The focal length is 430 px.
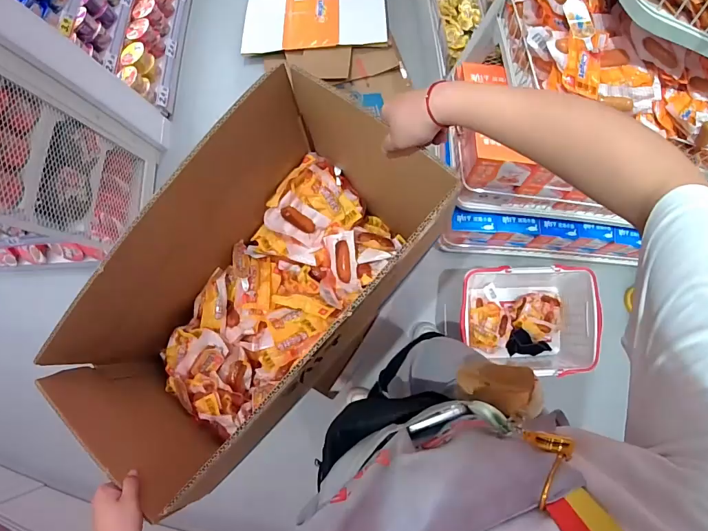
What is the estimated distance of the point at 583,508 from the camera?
184mm

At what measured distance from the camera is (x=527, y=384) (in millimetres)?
510

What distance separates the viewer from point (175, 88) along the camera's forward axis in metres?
1.57

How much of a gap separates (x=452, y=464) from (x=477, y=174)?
0.69 m

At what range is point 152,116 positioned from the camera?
4.766 feet

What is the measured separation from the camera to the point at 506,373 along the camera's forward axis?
524 mm

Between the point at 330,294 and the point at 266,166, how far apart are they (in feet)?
0.80

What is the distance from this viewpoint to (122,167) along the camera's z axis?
133.5cm

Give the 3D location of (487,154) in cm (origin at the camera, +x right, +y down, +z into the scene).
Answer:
(25.9, -21.1, 76.2)

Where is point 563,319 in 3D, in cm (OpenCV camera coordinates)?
(73.3, 16.3, 132.7)

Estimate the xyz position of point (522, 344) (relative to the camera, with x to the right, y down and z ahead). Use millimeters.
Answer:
(575, 248, 1329)

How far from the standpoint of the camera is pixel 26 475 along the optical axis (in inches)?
58.38

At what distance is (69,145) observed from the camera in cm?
102.8

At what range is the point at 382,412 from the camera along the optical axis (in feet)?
1.88
